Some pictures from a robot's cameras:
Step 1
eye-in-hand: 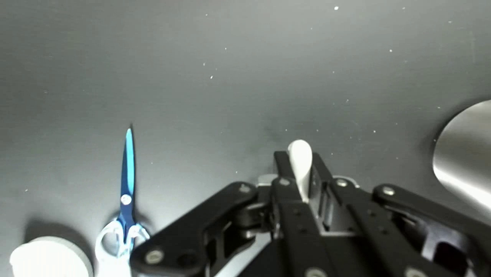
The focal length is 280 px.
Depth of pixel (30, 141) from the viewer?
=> 29.1 cm.
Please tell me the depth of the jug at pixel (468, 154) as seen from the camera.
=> About 22.3 cm from the camera.
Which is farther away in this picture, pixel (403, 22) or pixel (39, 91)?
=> I think pixel (39, 91).
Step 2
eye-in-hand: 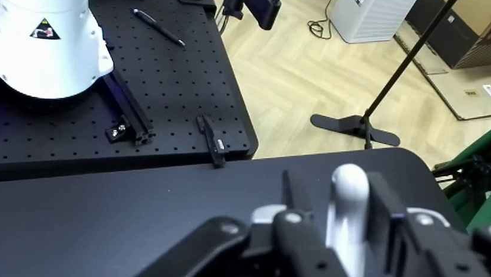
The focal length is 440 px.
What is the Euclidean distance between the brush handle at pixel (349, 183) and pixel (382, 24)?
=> 239.1 cm or so.
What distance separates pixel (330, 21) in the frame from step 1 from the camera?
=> Roughly 24.1 cm from the viewpoint.
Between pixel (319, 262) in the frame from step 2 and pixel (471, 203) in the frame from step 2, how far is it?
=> Roughly 158.8 cm in a straight line.
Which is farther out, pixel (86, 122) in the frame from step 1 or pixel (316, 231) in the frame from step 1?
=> Pixel (86, 122) in the frame from step 1 is the more distant one.
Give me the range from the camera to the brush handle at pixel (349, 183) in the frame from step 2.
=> I'd say 15.9 cm.
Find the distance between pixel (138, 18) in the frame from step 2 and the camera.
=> Roughly 88.2 cm from the viewpoint.
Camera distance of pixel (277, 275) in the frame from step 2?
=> Depth: 11.7 cm.
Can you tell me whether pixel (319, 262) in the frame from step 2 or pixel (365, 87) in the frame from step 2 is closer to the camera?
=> Pixel (319, 262) in the frame from step 2 sits closer.
